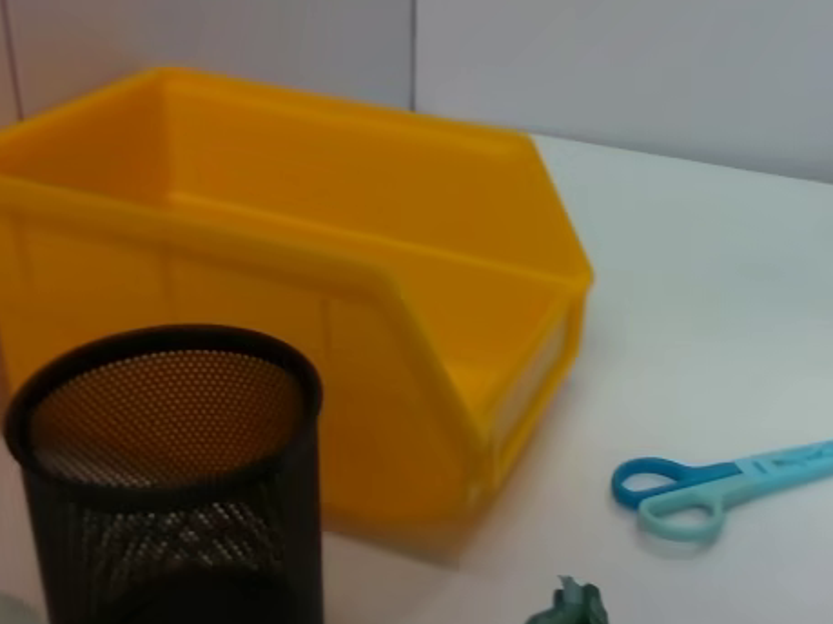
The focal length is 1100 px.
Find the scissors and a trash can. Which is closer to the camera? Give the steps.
Scissors: at (714, 488), depth ≈ 44.3 cm
Trash can: at (162, 443), depth ≈ 35.1 cm
Comparison: 35.1 < 44.3
Answer: trash can
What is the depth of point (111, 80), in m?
0.488
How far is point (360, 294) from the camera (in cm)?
36.3
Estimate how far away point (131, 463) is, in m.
0.348
